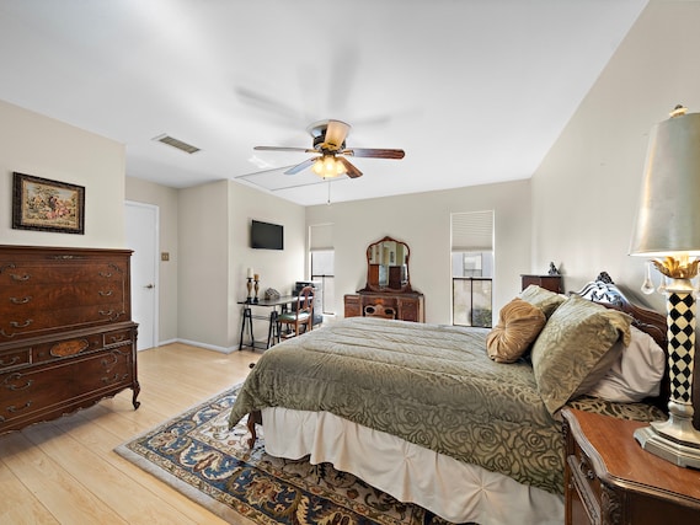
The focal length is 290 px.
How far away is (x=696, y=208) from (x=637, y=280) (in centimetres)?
92

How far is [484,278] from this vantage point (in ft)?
15.4

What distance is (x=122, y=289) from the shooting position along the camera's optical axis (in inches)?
98.0

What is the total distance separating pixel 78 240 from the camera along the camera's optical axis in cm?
248

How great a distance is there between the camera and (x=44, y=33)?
1494mm

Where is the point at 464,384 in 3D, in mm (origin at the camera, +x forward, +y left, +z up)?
(1507, -574, -618)

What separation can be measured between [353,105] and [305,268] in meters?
4.11

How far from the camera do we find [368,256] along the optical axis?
17.5ft

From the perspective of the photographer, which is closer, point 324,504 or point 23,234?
point 324,504

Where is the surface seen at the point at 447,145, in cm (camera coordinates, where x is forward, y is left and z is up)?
(308, -100, 122)

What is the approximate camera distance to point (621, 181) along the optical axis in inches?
67.0

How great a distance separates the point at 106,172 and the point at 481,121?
3536 mm

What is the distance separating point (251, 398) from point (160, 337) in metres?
3.28

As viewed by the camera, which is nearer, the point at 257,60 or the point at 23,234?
the point at 257,60

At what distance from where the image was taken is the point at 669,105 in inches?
52.5

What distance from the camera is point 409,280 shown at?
5081 millimetres

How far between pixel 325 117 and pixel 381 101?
1.59ft

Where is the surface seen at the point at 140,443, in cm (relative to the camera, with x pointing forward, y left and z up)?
(202, 152, -131)

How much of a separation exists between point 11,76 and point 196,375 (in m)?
2.98

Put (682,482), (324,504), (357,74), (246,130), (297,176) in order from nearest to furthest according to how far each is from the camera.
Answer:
(682,482), (324,504), (357,74), (246,130), (297,176)

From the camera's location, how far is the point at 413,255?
5.06m

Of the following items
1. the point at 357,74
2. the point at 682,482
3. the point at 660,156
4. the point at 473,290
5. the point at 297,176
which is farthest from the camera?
the point at 473,290

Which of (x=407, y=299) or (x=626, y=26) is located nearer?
(x=626, y=26)
